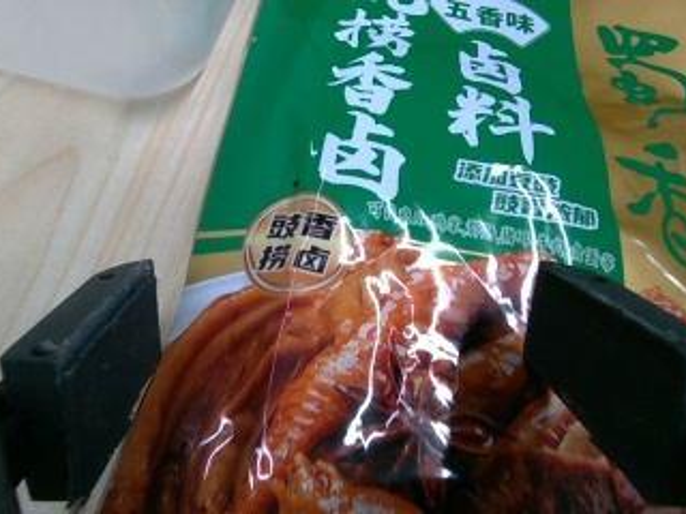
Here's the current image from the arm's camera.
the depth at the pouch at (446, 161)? 0.128 m
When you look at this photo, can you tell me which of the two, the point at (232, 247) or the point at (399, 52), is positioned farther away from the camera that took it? the point at (399, 52)
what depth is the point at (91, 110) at 0.124 m
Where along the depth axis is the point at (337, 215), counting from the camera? 0.114 m
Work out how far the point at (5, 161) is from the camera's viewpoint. 0.113 m
